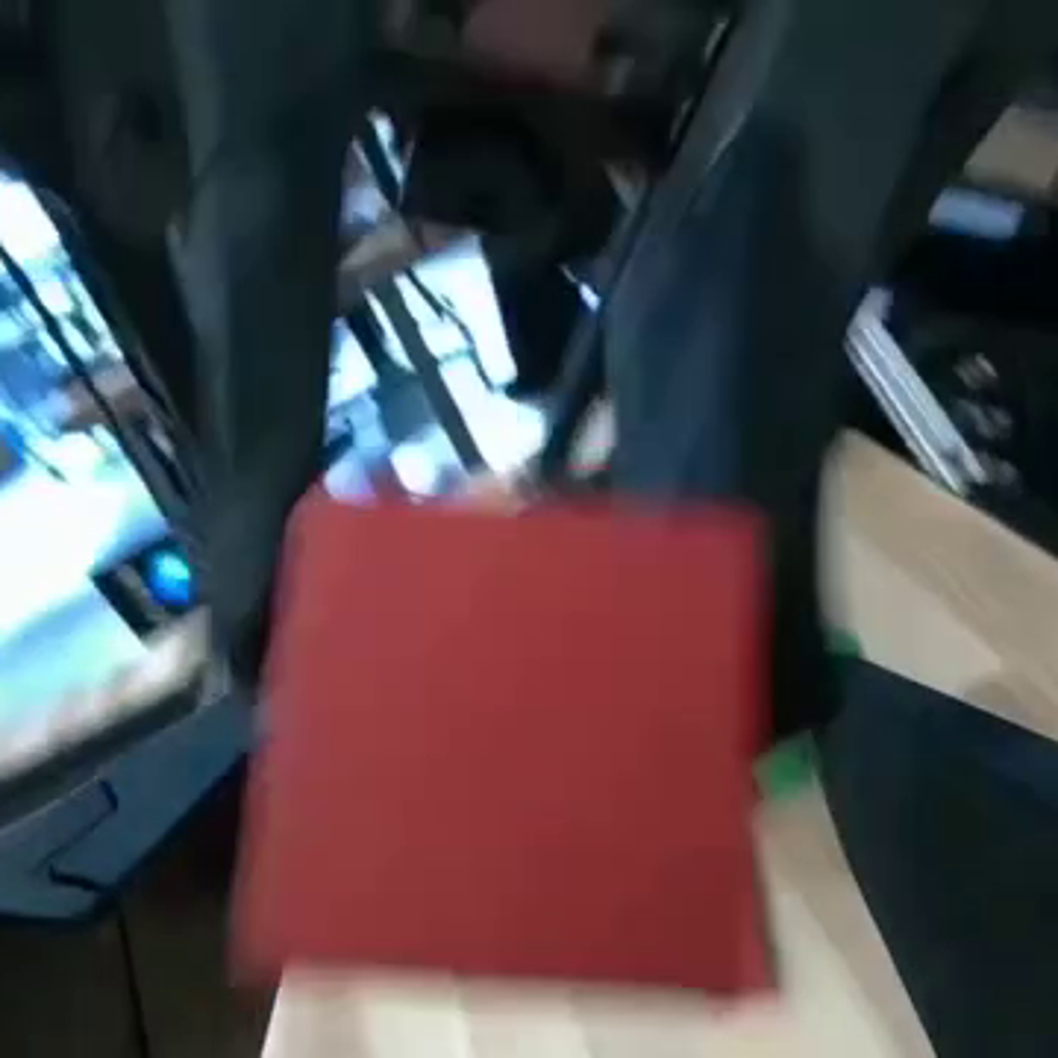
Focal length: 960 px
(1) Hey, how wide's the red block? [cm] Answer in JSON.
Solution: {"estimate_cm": 3.0}
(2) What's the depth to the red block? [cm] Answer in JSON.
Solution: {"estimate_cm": 5.8}
